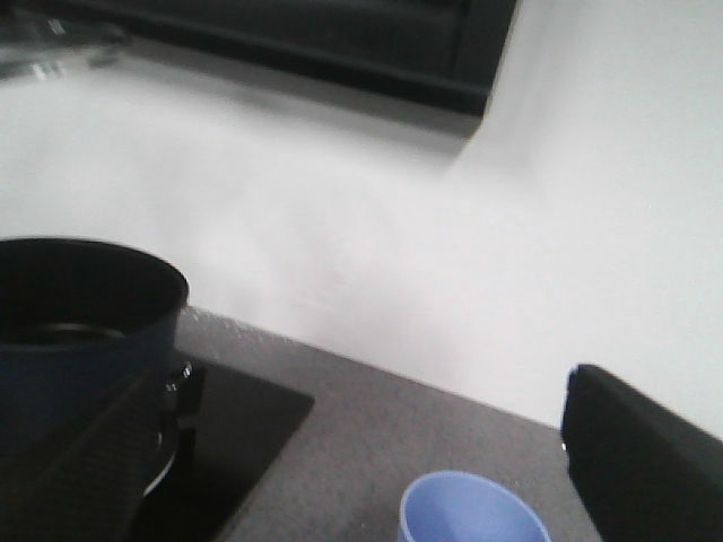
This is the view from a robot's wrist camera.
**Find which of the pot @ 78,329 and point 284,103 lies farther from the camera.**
Point 284,103.

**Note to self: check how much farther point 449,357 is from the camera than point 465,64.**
~14.8 cm.

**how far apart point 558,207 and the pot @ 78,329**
~44.3 cm.

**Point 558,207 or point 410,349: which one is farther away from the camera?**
Point 410,349.

